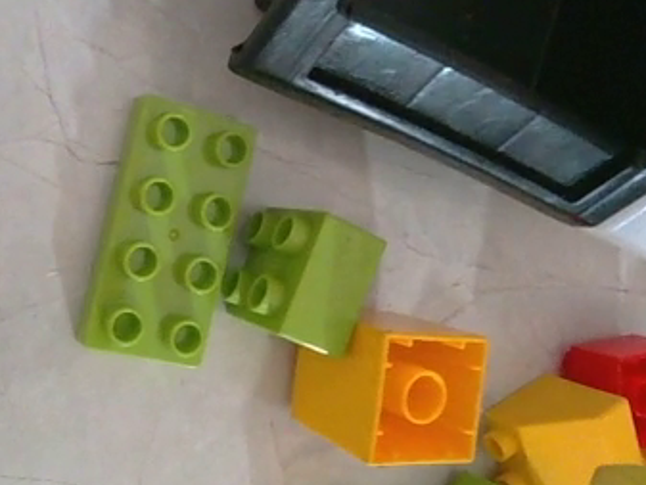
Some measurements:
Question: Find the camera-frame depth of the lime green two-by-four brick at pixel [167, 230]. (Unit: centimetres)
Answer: 18.2

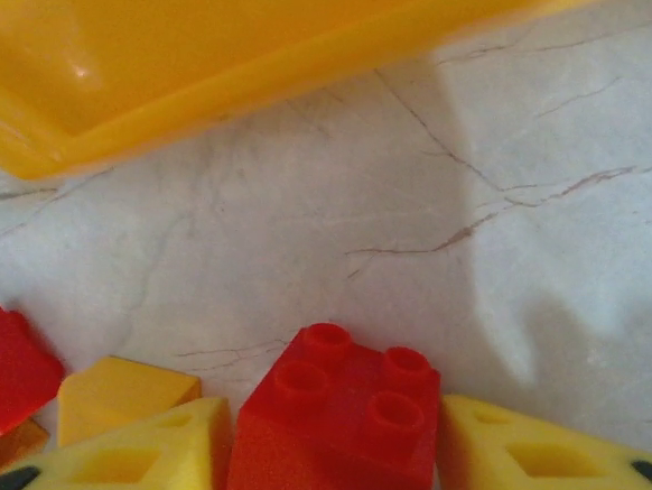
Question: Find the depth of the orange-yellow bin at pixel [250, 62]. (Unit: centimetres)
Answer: 5.0

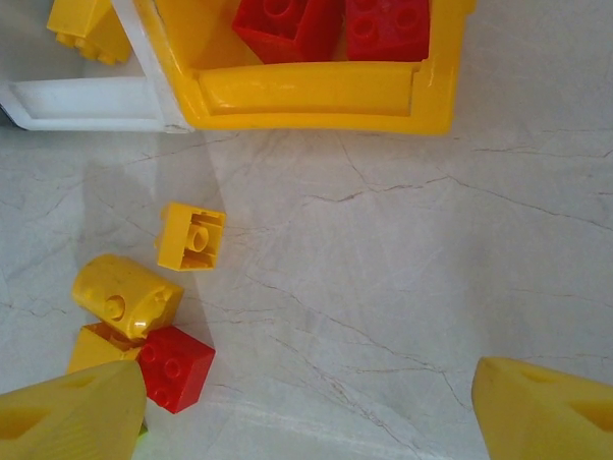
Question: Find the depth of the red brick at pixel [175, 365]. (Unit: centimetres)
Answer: 19.6

